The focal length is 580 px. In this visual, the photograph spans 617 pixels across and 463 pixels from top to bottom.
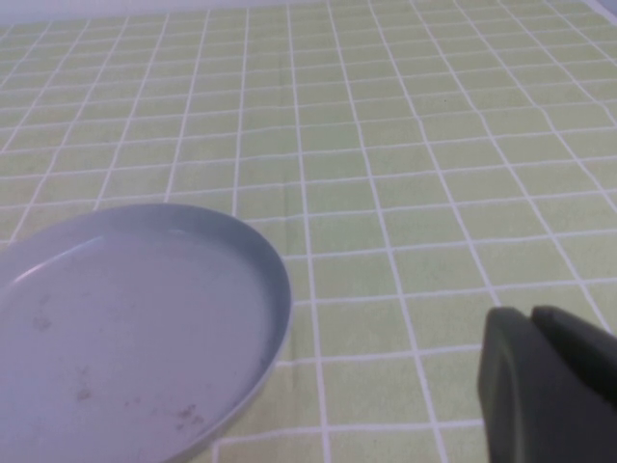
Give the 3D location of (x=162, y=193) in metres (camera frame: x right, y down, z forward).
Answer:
(-0.108, -0.038, 0.437)

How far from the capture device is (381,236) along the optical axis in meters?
0.384

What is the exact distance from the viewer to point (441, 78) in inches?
21.75

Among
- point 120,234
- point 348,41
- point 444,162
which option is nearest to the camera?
point 120,234

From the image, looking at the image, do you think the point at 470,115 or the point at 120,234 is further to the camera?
the point at 470,115

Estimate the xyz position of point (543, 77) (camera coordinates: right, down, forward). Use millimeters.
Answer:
(217, -153, 542)

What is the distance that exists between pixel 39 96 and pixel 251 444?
0.448 meters

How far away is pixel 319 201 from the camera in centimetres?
41.8

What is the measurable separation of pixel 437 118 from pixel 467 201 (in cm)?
11.7

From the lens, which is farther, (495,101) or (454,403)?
(495,101)

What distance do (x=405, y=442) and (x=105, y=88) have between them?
464 mm

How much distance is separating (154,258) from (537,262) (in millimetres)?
236

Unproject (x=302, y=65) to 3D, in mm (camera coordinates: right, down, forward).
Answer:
(-5, -181, 593)

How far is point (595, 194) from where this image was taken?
407 millimetres

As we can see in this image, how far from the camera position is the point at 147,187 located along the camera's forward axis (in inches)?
17.48

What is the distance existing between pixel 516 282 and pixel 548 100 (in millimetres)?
234

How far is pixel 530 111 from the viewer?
497 millimetres

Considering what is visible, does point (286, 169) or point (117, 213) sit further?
point (286, 169)

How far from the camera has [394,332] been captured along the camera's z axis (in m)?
0.322

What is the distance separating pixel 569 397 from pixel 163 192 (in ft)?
1.263

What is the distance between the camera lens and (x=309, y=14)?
698 mm

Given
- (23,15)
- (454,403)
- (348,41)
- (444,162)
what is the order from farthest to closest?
(23,15) > (348,41) > (444,162) > (454,403)

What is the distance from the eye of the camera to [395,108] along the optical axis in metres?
0.514
